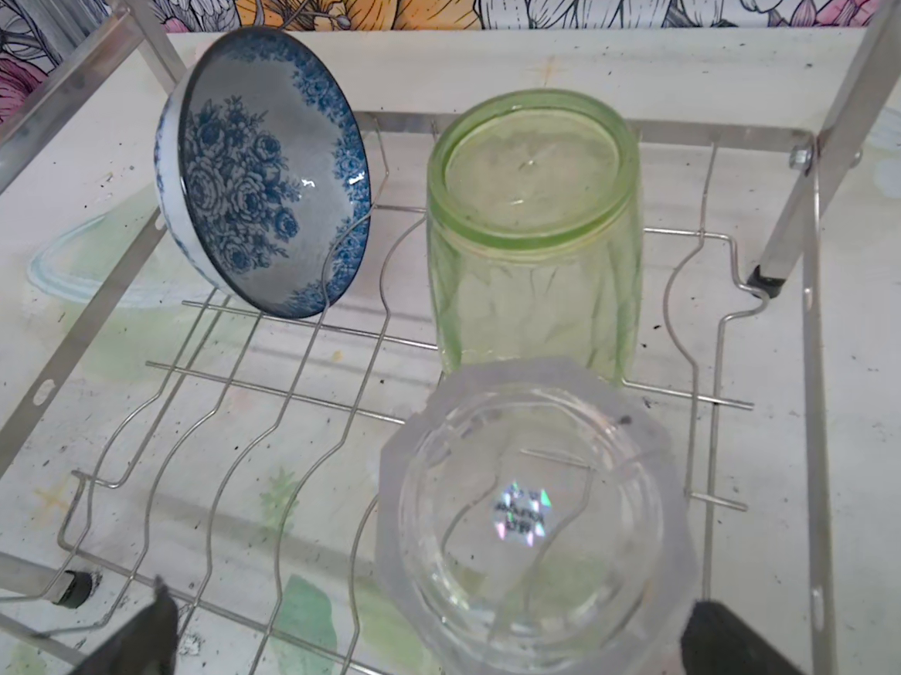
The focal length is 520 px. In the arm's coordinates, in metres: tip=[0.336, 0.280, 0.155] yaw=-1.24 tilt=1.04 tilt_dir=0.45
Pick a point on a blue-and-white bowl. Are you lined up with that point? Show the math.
Blue-and-white bowl: at (262, 161)
Where the gripper would land if lowered straight down: (436, 637)
Error right in the picture ≈ -0.101 m
Error up in the picture ≈ 0.212 m
Picture right, in the arm's axes = (cos(yaw), sin(yaw)) = (cos(-1.24), sin(-1.24)) = (0.325, -0.946)
Picture up, in the arm's axes = (-sin(yaw), cos(yaw)) = (0.946, 0.325)
Move = error right * picture right + error up * picture up = -0.101 * (0.325, -0.946) + 0.212 * (0.946, 0.325) = (0.168, 0.164) m
New position = tip + move = (0.336, 0.280) + (0.168, 0.164) = (0.504, 0.444) m
Length of the move = sqrt(0.168^2 + 0.164^2) = 0.235 m
Lined up (within 0.02 m)? 0.235 >= 0.02, so no
